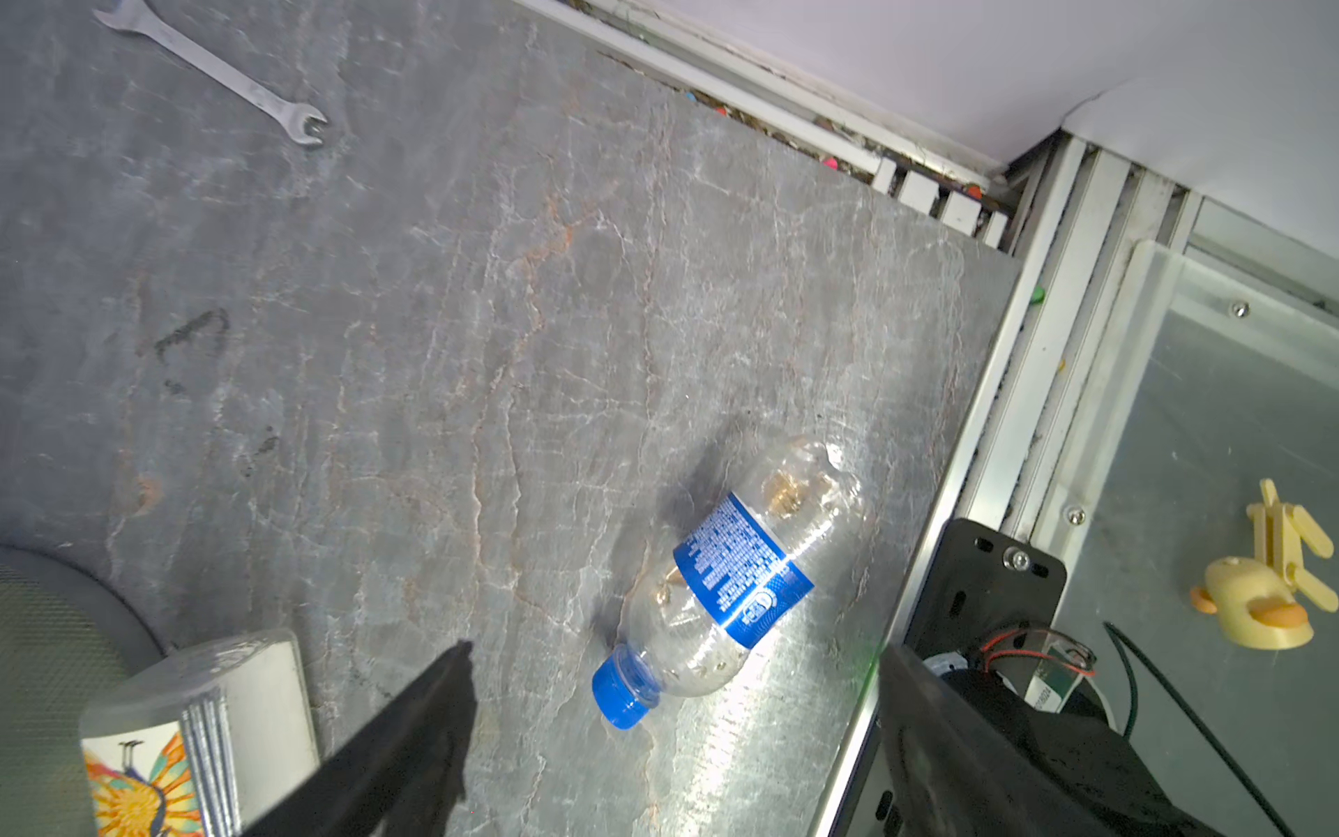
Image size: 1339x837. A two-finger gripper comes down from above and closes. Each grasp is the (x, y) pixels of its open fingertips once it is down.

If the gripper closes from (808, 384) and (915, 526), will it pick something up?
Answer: No

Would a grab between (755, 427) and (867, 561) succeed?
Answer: No

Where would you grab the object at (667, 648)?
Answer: [[689, 493], [768, 646]]

